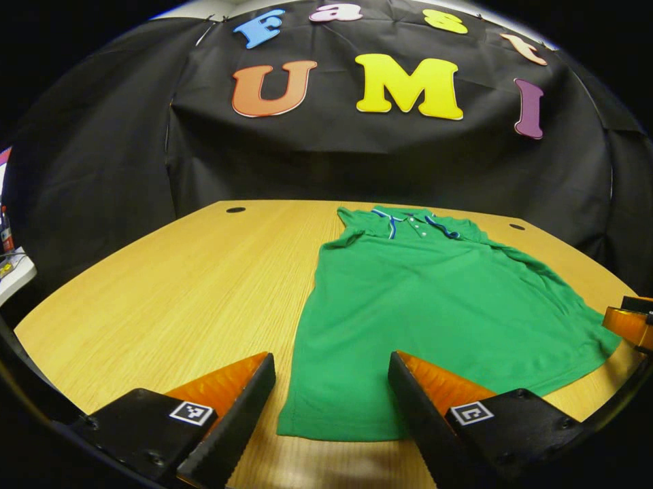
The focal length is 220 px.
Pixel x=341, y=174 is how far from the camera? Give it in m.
~0.726 m.

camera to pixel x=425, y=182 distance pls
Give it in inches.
~27.7 in.

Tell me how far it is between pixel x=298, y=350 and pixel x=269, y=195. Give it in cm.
~72.1 cm.

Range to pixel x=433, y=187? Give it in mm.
~711 mm.

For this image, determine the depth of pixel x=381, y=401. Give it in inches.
~4.5 in.

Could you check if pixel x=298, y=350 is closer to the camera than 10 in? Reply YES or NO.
YES.

